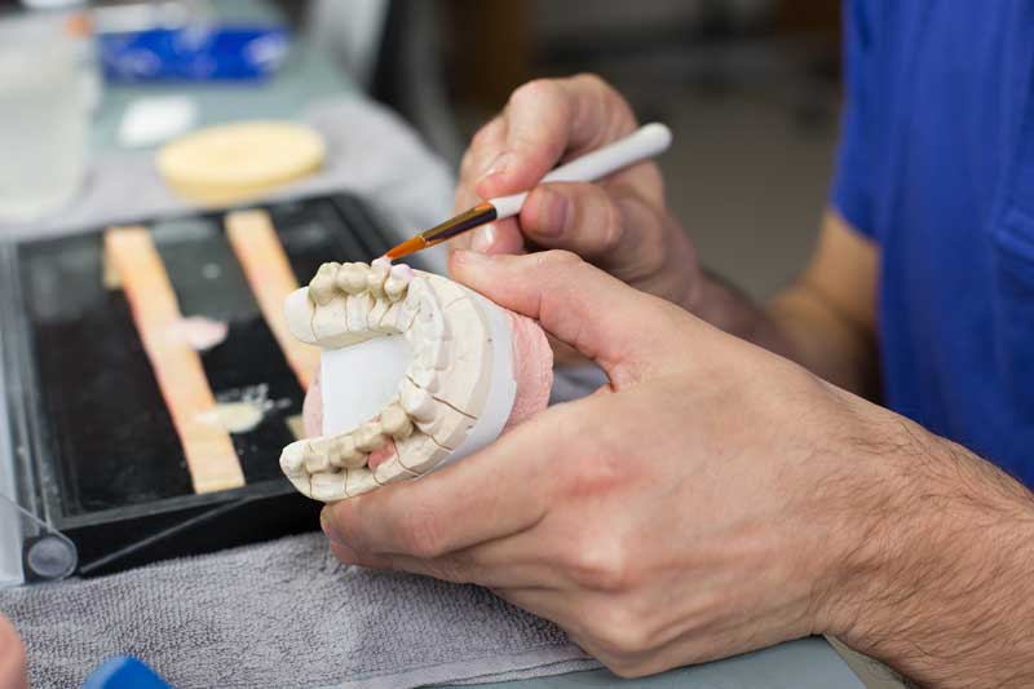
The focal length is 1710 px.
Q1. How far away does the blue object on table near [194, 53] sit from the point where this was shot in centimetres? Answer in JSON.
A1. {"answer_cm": 99.1}

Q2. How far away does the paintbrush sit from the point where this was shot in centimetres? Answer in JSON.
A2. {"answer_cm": 57.8}

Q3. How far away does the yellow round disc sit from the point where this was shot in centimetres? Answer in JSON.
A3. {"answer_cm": 78.9}

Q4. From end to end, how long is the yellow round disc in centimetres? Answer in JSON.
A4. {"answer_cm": 7.7}

